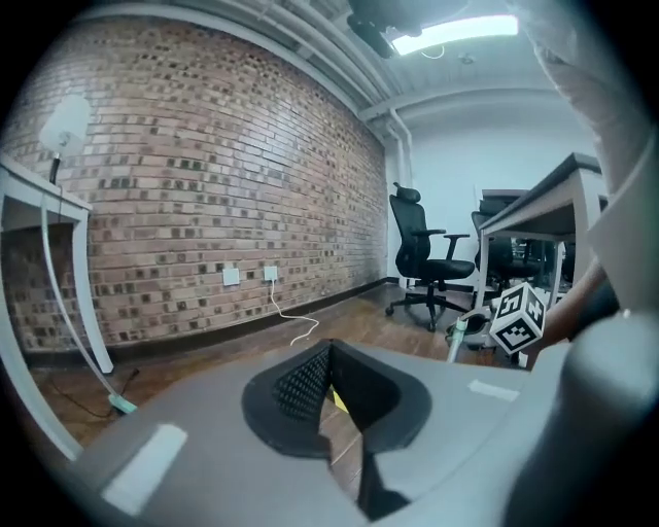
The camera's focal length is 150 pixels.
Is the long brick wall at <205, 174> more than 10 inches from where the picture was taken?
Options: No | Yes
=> Yes
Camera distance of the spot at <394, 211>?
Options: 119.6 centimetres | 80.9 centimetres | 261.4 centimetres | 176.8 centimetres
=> 119.6 centimetres
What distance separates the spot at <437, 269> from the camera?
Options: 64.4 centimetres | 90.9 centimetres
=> 90.9 centimetres
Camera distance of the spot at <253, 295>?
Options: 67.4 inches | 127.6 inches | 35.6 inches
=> 35.6 inches
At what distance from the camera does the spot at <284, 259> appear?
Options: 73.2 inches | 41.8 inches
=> 41.8 inches
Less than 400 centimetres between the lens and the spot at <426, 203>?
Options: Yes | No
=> Yes
